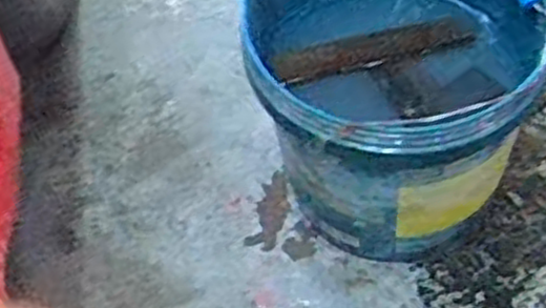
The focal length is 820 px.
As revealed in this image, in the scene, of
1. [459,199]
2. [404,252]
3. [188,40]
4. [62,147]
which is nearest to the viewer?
[459,199]

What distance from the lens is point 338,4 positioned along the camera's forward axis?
3.171ft

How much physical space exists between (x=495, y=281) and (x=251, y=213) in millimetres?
314

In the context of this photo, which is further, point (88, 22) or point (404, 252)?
point (88, 22)

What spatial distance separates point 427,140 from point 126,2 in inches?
26.89

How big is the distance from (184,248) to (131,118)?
223 mm

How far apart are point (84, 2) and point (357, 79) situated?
1.866 ft

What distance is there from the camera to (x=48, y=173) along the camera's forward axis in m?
1.10

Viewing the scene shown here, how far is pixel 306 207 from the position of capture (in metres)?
1.03

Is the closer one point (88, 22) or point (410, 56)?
point (410, 56)

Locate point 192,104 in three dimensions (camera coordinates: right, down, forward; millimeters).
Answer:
(-114, -70, 1170)

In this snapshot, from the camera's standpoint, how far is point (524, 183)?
41.43 inches

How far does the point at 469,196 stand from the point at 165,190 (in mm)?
405

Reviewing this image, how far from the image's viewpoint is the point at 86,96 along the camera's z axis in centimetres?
118.4

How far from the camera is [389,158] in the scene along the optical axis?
2.601 feet

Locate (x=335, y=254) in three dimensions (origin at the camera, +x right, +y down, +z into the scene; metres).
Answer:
(0.076, 0.123, 1.002)

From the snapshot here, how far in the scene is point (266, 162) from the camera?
109.5 centimetres

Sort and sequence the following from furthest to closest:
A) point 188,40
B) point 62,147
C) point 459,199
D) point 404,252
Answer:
1. point 188,40
2. point 62,147
3. point 404,252
4. point 459,199

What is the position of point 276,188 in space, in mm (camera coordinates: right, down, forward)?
(5, 45, 1071)

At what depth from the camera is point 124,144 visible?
1138 millimetres

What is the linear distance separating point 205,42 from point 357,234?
1.465 feet

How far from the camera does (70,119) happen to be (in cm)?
115.0

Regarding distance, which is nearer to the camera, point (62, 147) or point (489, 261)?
point (489, 261)
